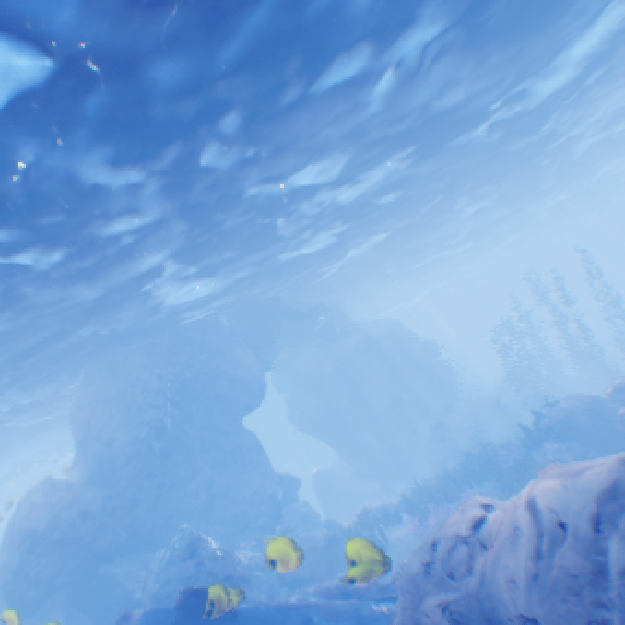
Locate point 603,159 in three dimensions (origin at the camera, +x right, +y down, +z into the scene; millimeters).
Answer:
(16875, -8956, 40233)

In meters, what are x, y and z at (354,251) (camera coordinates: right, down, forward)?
(1.77, -2.86, 30.07)

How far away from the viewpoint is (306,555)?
20391mm

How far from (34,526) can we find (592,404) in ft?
62.4

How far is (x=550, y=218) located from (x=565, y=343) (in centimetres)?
2163

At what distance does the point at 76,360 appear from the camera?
23.2 m

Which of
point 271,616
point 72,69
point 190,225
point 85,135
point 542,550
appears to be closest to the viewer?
point 542,550

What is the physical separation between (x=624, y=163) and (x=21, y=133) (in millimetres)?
44773

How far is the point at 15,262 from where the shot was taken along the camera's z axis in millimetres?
13130

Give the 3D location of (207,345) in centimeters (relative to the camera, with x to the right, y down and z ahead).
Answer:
(-506, 161, 2713)

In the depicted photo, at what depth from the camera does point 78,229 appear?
13.3 metres

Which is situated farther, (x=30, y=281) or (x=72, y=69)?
(x=30, y=281)

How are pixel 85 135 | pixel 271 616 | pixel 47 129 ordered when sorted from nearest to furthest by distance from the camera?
pixel 47 129
pixel 85 135
pixel 271 616

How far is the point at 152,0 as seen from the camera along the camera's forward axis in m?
8.54

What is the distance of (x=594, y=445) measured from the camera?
20.5 metres

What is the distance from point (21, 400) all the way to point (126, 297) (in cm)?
978

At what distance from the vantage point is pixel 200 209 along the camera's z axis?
627 inches

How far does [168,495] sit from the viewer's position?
22.3 meters

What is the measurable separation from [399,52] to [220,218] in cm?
632

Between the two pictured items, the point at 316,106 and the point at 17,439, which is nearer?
the point at 316,106

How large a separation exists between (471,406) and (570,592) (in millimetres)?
31782

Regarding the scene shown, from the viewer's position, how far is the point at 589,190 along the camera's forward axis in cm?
5038
